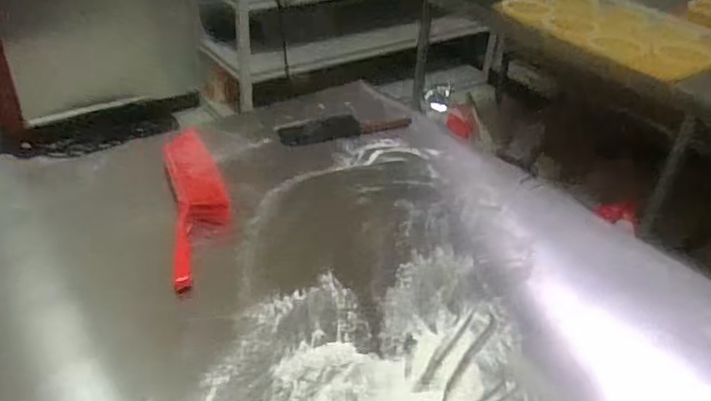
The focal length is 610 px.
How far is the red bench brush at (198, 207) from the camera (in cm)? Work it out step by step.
Edges: (177, 134), (190, 288)
Actual size across the view ≈ 25.6 cm
Apparent size = √((190 − 177)² + (288 − 134)²) = 155 px
Depth = focal length × actual size / apparent size = 610 × 25.6 / 155 = 100.7 cm
